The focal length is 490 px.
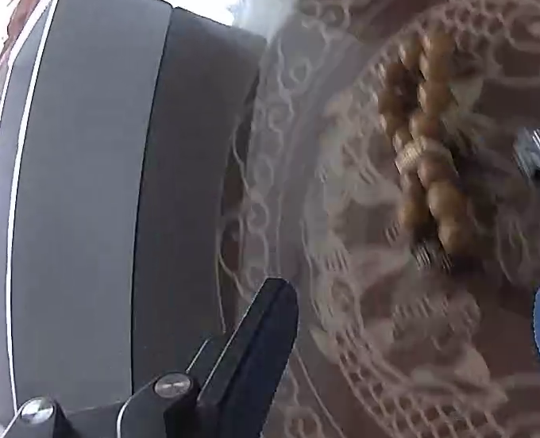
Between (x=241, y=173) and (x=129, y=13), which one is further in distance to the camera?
(x=129, y=13)

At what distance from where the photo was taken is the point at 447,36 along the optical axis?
162mm

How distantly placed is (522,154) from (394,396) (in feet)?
0.348

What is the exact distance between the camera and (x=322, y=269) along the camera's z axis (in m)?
0.217

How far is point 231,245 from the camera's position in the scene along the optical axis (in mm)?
276

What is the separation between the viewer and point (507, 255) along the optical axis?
0.148 metres

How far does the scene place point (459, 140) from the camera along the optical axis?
166mm

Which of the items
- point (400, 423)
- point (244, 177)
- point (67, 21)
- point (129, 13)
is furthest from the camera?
point (129, 13)

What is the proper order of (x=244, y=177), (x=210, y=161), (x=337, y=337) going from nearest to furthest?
(x=337, y=337) → (x=244, y=177) → (x=210, y=161)

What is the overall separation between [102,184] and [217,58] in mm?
134

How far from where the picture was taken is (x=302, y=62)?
24.0 centimetres

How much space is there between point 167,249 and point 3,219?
37.5cm

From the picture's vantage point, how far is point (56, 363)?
13.45 inches

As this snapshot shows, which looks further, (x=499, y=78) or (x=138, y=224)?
(x=138, y=224)

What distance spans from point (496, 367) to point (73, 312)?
0.306 metres

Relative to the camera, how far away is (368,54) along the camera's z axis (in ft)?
0.674

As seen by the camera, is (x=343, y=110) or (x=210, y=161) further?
(x=210, y=161)

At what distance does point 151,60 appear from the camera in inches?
14.96

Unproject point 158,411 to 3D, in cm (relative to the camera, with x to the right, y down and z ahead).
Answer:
(-2.1, 3.2, 7.8)

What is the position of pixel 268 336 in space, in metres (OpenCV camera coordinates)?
(-0.001, 0.025, 0.104)

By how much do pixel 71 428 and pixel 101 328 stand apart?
305mm

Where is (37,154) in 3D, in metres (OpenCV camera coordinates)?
(-0.174, -0.041, 0.329)

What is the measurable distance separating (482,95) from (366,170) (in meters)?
0.059
